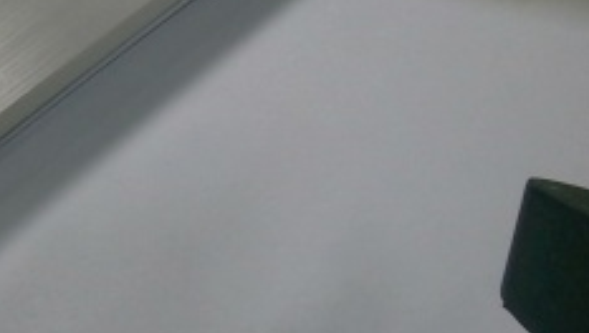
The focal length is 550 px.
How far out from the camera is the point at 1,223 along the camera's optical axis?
19.0cm

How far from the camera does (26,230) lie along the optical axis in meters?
0.19

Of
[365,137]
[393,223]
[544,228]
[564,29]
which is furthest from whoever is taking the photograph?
[564,29]

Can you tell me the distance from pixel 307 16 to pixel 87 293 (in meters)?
0.16

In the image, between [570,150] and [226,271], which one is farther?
[570,150]

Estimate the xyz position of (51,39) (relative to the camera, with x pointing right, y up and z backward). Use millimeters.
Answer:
(-108, 57, -237)

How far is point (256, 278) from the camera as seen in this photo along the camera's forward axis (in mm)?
174

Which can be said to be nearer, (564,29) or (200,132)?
(200,132)

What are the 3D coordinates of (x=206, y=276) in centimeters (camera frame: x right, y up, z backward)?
(-2.9, -3.6, -17.5)

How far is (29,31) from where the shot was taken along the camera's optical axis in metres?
0.24

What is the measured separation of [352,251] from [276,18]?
0.13 m

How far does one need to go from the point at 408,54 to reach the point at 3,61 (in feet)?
0.57

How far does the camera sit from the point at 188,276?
0.575ft

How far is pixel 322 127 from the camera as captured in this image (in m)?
0.22

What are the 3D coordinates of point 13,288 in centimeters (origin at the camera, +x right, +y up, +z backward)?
(-9.5, -4.1, -17.2)

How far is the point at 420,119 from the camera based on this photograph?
21.8cm

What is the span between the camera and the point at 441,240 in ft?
0.60

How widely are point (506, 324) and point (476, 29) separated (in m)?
0.14

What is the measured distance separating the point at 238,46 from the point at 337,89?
0.171 feet

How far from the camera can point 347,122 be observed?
218mm

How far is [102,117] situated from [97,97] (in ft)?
0.04

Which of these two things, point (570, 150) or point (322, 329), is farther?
point (570, 150)

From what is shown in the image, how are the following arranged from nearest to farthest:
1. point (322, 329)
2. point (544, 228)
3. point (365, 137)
1. point (544, 228)
2. point (322, 329)
3. point (365, 137)
